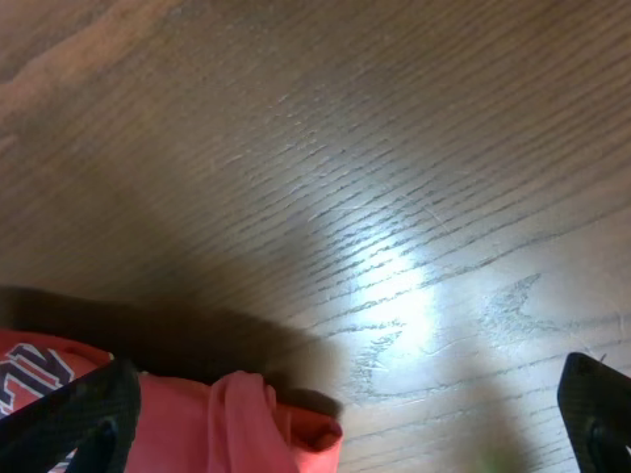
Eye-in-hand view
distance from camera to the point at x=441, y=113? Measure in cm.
17.7cm

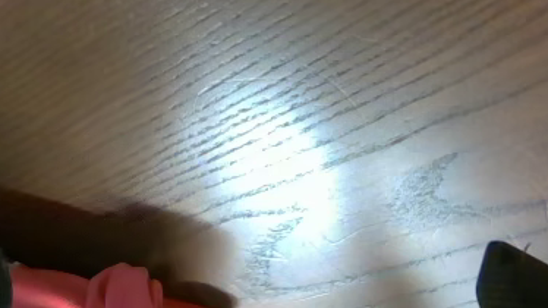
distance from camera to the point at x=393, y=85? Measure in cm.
20.1cm

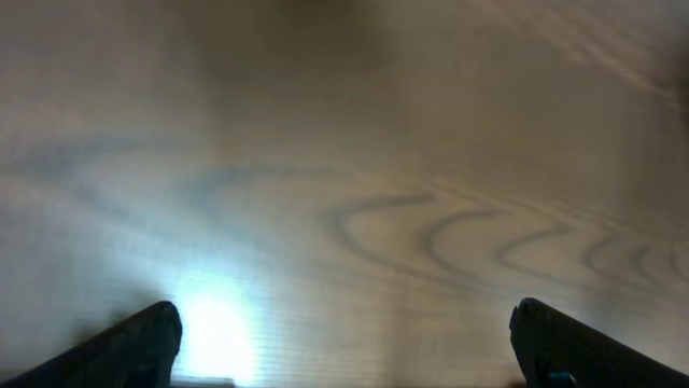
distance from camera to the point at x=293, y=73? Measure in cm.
27.5cm

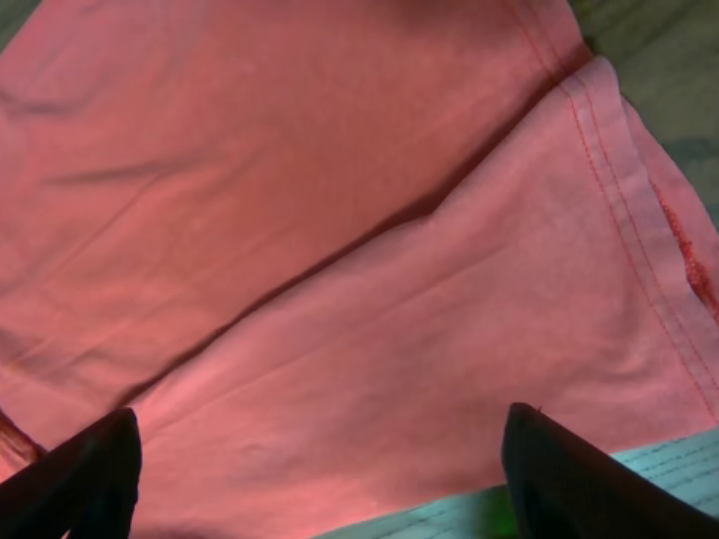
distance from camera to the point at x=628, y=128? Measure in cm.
21.0cm

